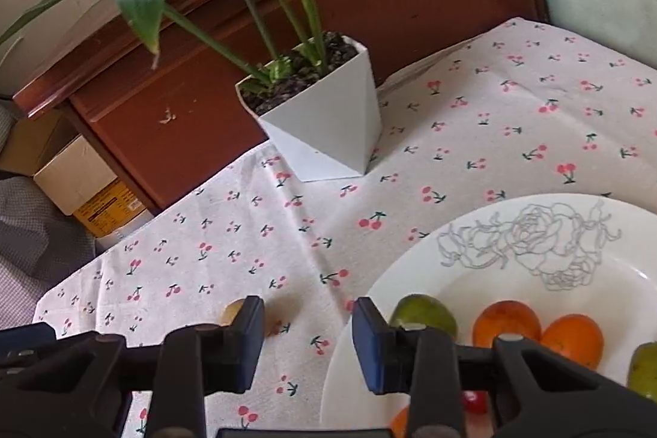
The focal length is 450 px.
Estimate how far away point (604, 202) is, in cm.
19.4
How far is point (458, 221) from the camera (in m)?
0.233
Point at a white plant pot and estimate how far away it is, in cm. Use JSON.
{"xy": [325, 130], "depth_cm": 29.6}
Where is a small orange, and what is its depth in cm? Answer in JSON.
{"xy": [575, 336], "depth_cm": 14.7}
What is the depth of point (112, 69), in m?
0.318
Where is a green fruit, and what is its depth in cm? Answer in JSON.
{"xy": [418, 312], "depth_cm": 18.8}
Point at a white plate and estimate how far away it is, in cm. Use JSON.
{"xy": [608, 260], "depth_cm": 18.1}
